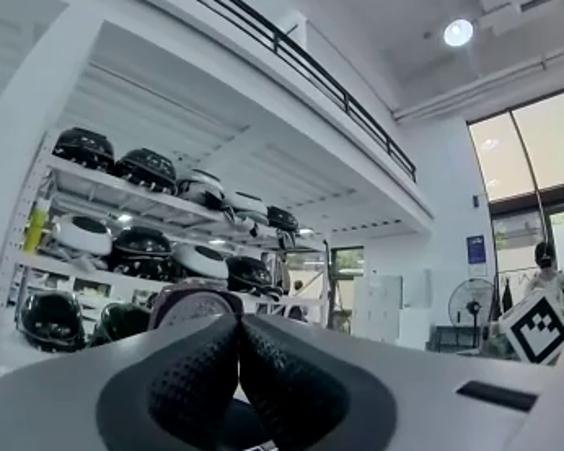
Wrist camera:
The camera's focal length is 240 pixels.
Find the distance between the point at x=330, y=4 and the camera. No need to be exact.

The point at x=330, y=4 has a depth from the camera of 330 centimetres.

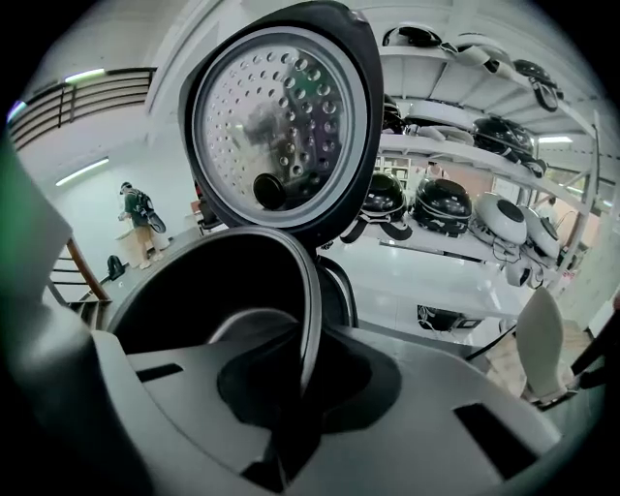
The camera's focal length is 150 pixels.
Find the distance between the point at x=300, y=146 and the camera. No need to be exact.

The point at x=300, y=146 has a depth from the camera of 13 centimetres.

